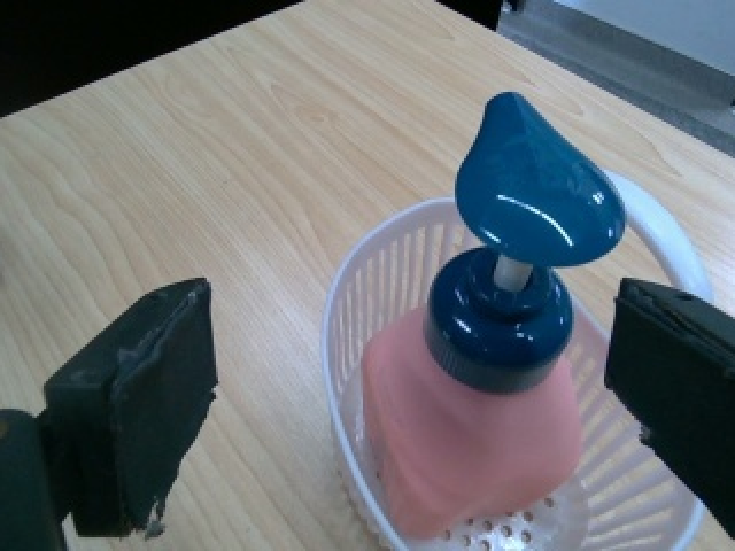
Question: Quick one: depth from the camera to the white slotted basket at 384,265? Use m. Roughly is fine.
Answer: Close to 0.20 meters.

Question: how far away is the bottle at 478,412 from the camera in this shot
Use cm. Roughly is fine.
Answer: It's about 14 centimeters away.

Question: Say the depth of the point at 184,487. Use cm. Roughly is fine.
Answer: Its depth is about 23 centimeters.

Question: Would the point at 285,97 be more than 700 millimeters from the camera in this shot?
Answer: No.

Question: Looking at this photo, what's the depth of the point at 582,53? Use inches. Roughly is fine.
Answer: About 62 inches.

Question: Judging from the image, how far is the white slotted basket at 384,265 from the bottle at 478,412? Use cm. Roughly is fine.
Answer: Roughly 8 centimeters in a straight line.

